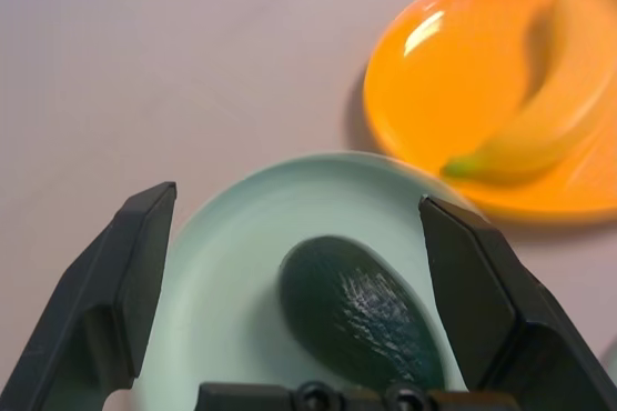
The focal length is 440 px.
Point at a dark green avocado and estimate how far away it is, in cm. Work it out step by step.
Location: (346, 308)
Opposite edges: (323, 363), (402, 284)
Size in the image = √((402 − 323)² + (363 − 284)²) = 112 px
Actual size ≈ 5.2 cm
Depth = focal length × actual size / size in the image = 440 × 5.2 / 112 = 20.4 cm
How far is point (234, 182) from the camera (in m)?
0.295
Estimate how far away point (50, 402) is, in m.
0.066
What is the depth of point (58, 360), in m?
0.068
